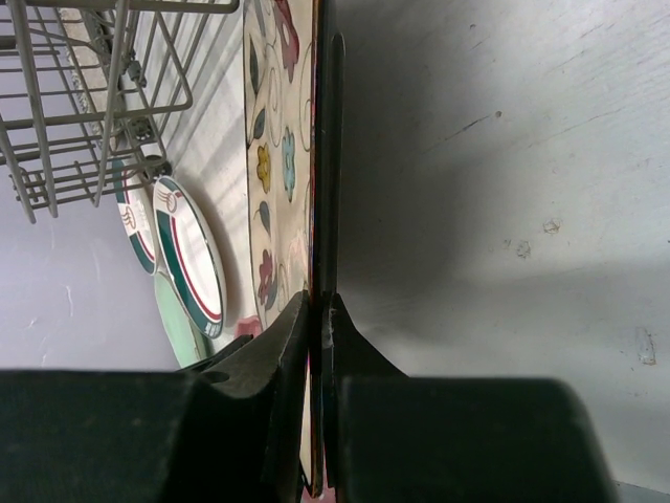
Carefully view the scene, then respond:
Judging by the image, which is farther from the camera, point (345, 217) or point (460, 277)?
point (345, 217)

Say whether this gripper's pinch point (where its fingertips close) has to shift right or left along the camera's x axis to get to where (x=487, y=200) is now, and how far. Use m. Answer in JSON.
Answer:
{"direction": "right", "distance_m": 0.071}

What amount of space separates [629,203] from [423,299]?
0.109 m

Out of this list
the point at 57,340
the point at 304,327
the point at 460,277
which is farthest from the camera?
the point at 57,340

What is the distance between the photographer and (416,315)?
0.756 feet

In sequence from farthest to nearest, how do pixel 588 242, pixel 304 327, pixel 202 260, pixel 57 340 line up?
pixel 57 340 → pixel 202 260 → pixel 588 242 → pixel 304 327

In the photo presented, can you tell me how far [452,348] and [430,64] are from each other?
138 mm

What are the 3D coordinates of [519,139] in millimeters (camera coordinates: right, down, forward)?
(70, -45, 155)

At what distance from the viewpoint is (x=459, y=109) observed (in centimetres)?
17.2

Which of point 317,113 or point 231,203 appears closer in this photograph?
point 317,113

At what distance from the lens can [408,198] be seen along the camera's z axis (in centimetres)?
20.9

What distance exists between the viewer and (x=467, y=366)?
210 millimetres

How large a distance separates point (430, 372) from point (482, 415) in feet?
0.701

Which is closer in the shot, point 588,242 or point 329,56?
point 329,56

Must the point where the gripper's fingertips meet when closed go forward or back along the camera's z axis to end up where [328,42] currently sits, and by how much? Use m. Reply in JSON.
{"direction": "back", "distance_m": 0.026}

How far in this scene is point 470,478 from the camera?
2.9 cm

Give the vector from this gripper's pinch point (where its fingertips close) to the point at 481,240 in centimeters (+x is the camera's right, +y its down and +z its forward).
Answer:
(7.1, -2.4, 3.2)

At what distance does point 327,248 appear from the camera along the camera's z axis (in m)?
0.143

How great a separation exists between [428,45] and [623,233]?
4.21 inches

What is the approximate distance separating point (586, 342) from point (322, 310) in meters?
0.104

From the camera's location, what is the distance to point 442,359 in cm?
22.4

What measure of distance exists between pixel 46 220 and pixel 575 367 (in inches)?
34.11

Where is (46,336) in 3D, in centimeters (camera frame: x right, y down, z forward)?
(-51.1, 14.0, 71.7)

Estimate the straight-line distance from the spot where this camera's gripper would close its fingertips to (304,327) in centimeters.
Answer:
2.8

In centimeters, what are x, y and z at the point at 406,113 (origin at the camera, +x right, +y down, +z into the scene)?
(3.4, -6.8, 19.4)

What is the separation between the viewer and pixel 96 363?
2.454ft

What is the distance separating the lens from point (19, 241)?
722 mm
